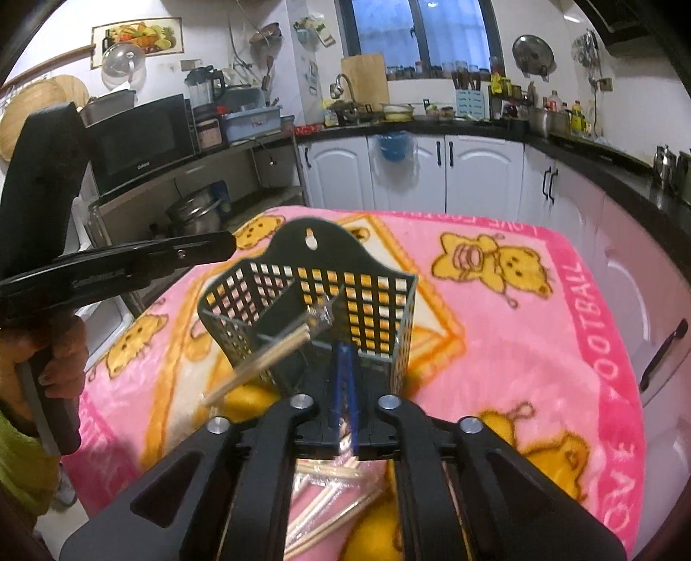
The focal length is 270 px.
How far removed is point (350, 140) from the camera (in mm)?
1301

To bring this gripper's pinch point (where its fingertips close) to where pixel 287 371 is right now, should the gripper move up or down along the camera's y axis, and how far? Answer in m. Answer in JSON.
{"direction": "down", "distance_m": 0.042}

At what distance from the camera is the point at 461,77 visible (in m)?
1.23

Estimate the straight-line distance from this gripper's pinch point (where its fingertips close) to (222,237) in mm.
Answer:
104

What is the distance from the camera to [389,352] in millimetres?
247

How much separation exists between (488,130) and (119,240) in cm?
181.7

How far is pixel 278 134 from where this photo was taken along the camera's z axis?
127.2cm

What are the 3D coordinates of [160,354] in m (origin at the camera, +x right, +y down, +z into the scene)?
(-0.277, 0.109, 0.324)

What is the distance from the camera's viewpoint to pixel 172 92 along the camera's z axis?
914 millimetres

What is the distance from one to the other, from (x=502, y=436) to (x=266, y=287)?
27.4 cm

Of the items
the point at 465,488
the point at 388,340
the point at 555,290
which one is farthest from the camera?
the point at 555,290

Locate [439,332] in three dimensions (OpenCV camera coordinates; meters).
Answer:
(0.114, 0.058, 0.296)

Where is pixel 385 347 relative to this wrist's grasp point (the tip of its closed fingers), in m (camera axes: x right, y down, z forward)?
(0.040, 0.026, 0.123)

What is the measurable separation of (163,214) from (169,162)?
487 millimetres

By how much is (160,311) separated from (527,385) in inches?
22.75

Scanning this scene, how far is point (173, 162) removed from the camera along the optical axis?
73.3cm

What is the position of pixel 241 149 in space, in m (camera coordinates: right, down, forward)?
(-0.477, -0.632, 1.071)

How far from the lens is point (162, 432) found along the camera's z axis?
218 mm

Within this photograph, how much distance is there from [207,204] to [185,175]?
0.43 metres

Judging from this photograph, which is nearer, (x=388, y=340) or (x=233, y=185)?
(x=388, y=340)

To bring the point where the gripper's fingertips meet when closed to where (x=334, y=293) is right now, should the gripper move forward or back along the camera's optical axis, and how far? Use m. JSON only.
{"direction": "forward", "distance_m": 0.107}

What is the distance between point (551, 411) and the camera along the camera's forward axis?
177 mm

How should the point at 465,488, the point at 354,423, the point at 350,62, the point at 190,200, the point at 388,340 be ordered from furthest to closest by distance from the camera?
the point at 350,62 → the point at 190,200 → the point at 388,340 → the point at 354,423 → the point at 465,488

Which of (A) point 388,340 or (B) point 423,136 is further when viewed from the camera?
(B) point 423,136

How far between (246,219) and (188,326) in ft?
3.05

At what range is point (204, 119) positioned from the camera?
33.82 inches

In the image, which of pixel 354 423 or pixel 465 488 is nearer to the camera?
pixel 465 488
